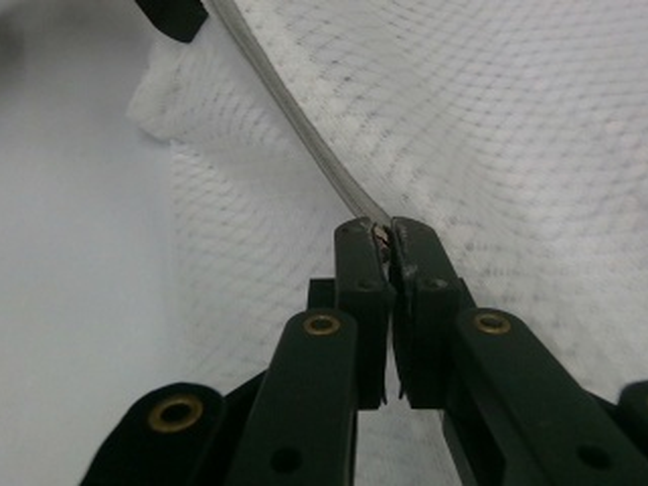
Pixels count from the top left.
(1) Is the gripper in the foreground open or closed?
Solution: Nearly fully closed
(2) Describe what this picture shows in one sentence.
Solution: A black gripper with brass-coloured rings at its joints has its jaws together at the end of a grey strip running along white mesh fabric, which lies on a pale surface.
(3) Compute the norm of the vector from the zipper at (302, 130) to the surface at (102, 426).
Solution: Around 11.7 cm
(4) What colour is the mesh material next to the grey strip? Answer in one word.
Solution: White
